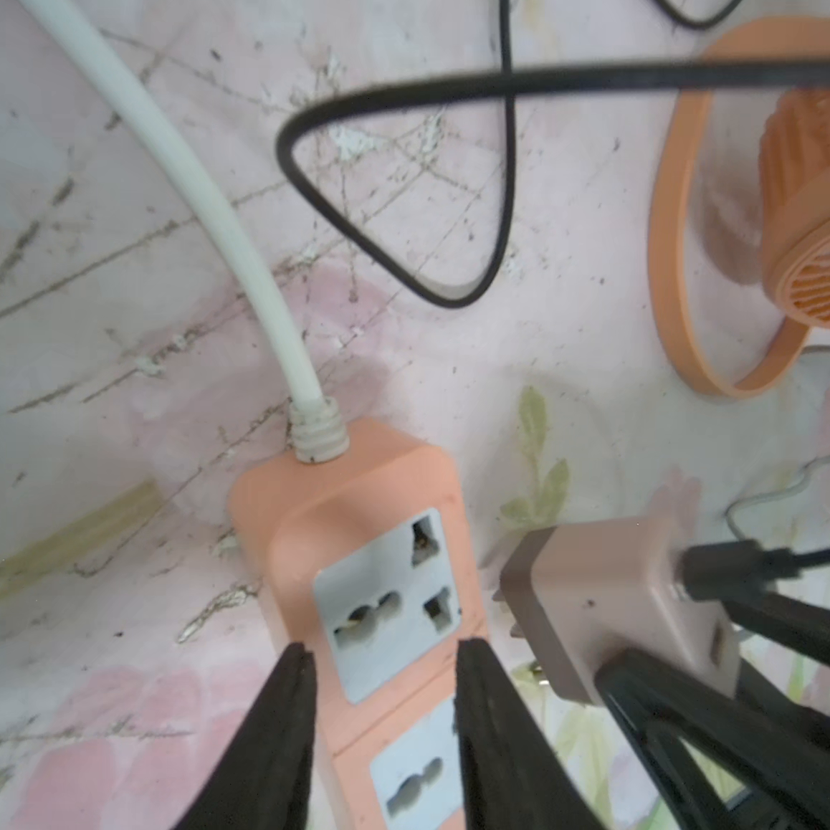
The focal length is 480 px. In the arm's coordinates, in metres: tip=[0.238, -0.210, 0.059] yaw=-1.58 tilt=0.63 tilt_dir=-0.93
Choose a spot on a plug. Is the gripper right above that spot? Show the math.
Plug: at (593, 595)
Where the gripper would land: (353, 630)
Gap right in the picture ≈ 0.054 m
Gap up in the picture ≈ 0.002 m
Picture right, in the arm's axes = (cos(yaw), sin(yaw)) = (cos(-1.58), sin(-1.58)) = (-0.009, -1.000)
Picture up, in the arm's axes = (-sin(yaw), cos(yaw)) = (1.000, -0.009)
Move = gap right · picture right + gap up · picture up = 0.054 · (-0.009, -1.000) + 0.002 · (1.000, -0.009) = (0.002, -0.054) m
Goal = tip + move = (0.238, -0.210) + (0.002, -0.054) = (0.240, -0.264) m
Distance to move = √(0.002² + (-0.054)²) = 0.054 m
Lined up (within 0.02 m)? 0.054 ≥ 0.02, so no
